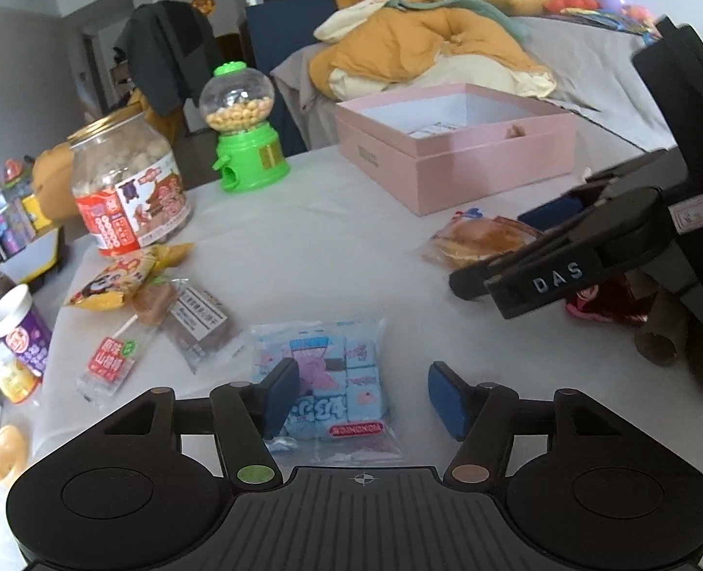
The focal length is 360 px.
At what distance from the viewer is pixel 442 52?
84.2 cm

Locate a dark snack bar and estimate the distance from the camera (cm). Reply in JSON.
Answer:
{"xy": [202, 322], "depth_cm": 21.5}

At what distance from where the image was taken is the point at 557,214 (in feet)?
0.717

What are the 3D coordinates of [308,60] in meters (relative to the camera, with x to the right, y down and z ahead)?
(-0.163, -0.816, 1.139)

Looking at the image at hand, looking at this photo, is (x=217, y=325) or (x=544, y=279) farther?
(x=217, y=325)

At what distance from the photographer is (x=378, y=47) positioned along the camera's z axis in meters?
0.883

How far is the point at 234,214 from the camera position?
1.141 ft

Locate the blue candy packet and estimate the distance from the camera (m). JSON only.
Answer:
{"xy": [331, 387], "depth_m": 0.160}

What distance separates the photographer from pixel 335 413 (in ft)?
0.492

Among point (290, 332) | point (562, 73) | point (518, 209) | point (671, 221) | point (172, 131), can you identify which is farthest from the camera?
point (172, 131)

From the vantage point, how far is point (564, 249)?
0.401 feet

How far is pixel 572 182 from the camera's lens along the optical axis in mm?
309

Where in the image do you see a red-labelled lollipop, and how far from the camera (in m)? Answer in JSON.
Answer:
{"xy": [118, 353], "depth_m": 0.200}

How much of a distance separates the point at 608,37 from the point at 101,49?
5.502 m

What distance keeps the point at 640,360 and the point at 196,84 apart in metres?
1.454

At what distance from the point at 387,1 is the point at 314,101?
46.5 cm

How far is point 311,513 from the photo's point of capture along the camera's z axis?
5.1 centimetres

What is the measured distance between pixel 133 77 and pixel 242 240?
3.900 feet

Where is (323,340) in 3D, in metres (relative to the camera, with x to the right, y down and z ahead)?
(-0.014, 0.028, 0.182)

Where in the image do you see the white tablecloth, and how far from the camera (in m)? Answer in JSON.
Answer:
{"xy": [322, 232], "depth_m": 0.292}

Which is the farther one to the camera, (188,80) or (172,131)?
(172,131)

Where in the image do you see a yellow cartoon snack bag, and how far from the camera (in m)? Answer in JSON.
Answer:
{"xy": [118, 276], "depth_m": 0.238}
